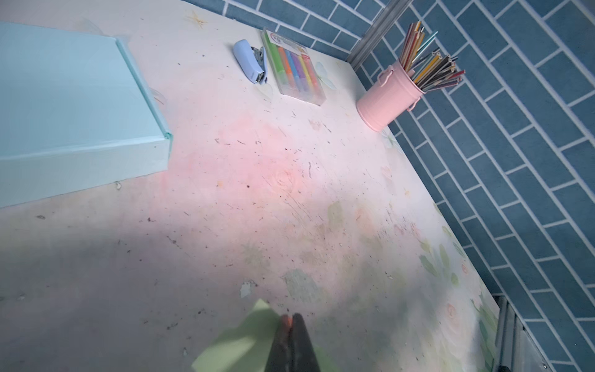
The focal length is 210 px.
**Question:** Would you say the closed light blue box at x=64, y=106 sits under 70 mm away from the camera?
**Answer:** No.

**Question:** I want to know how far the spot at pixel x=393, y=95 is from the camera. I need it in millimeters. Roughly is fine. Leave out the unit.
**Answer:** 452

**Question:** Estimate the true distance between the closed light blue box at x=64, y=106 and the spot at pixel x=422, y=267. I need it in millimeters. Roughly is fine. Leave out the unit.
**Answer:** 494

